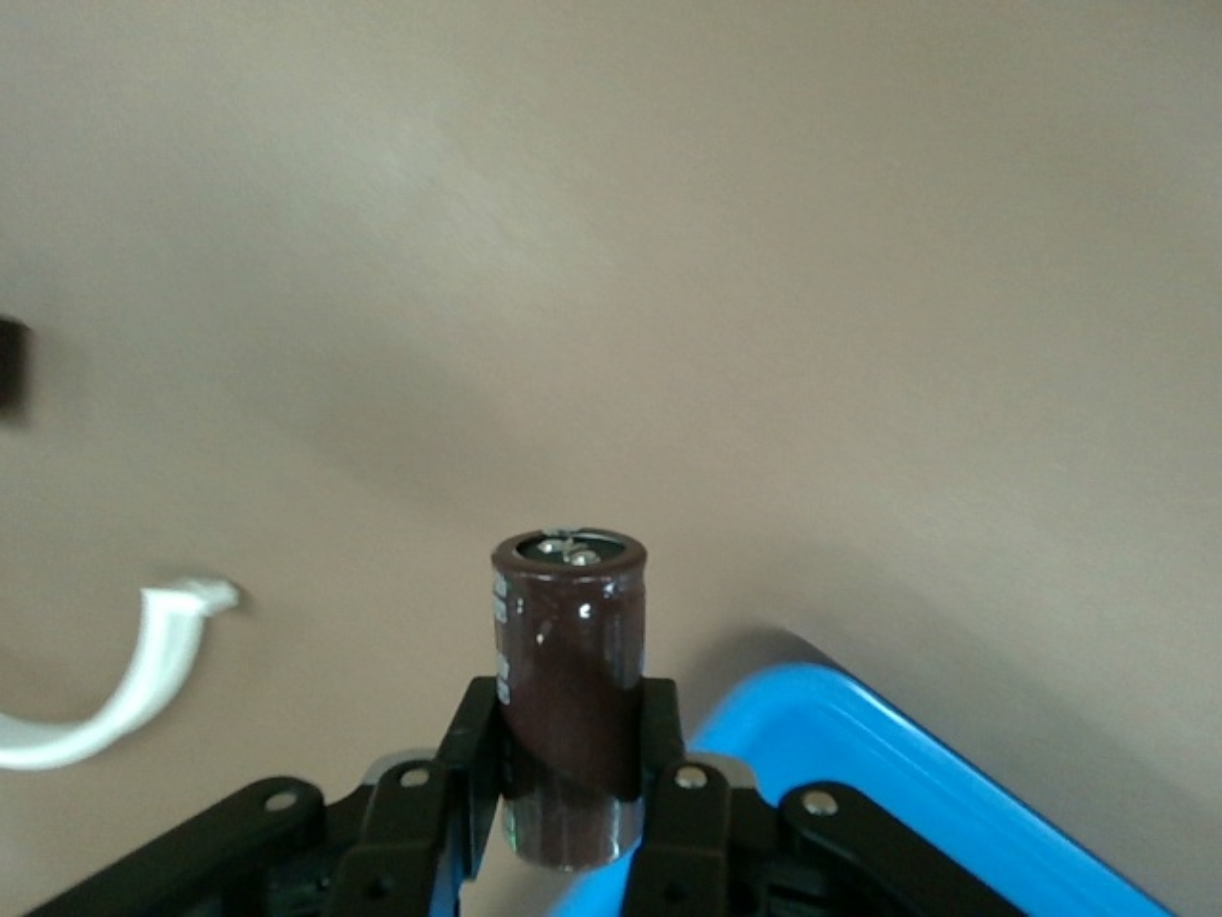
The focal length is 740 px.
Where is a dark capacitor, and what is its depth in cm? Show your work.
Position in the image: (571, 698)
Edge pixels: (568, 530), (568, 870)
Apparent size = 870 - 530 = 340 px
True size: about 6.4 cm
Distance from the camera = focal length * true size / apparent size = 740 * 6.4 / 340 = 13.9 cm
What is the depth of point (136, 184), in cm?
33.5
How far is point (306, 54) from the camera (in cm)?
32.3
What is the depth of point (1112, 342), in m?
0.303
